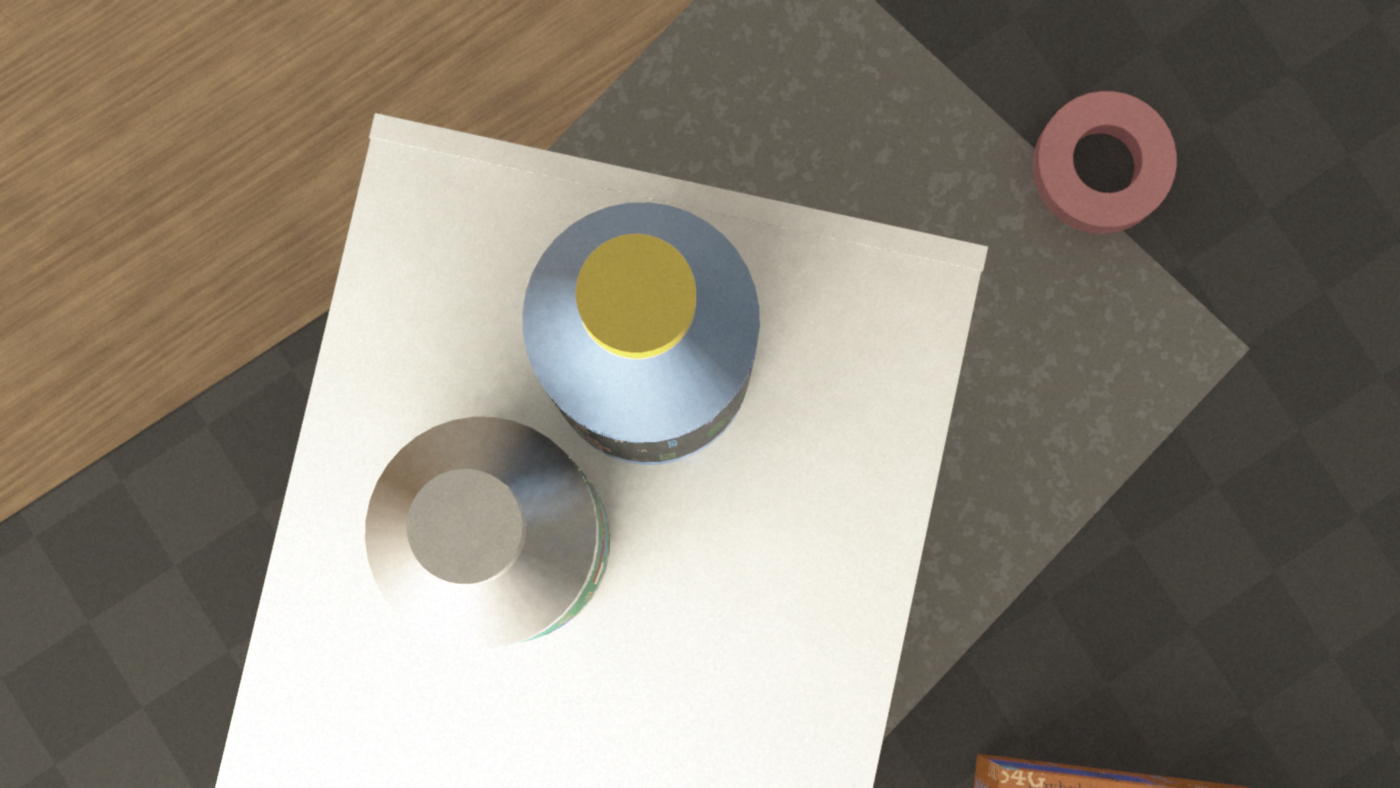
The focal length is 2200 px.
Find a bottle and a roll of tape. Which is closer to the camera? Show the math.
Bottle: pixel (486, 534), depth ~ 56.8 cm
Roll of tape: pixel (1119, 124), depth ~ 100.6 cm
Comparison: 56.8 < 100.6
Closer to the camera: bottle
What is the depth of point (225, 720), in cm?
99.9
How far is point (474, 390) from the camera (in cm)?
71.0
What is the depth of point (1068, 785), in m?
0.919
